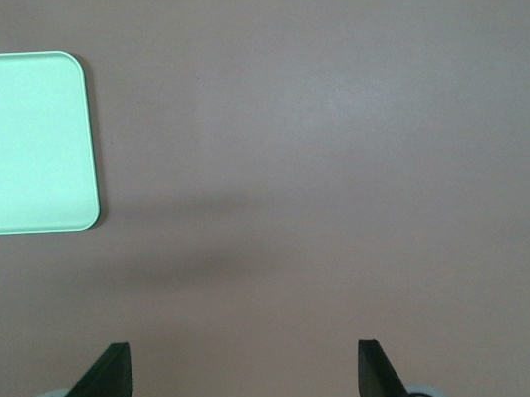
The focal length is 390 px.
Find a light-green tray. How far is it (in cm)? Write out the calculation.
Position in the image: (21, 149)
Edges: (16, 53), (24, 231)
Span in pixels = √((24 - 16)² + (231 - 53)²) = 178 px
Real span ≈ 26.7 cm
Depth = focal length · real span / span in pixels = 390 · 26.7 / 178 = 58.5 cm
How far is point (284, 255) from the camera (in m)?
0.61
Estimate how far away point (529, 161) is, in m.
0.58
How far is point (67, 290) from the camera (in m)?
0.62
